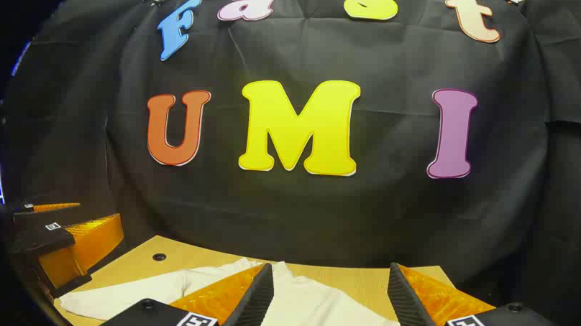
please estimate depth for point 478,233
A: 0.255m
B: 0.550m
B
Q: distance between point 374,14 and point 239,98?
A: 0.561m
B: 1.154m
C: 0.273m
A
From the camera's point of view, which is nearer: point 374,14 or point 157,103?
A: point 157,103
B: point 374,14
B
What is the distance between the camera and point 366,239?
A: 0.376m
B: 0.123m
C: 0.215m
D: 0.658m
D
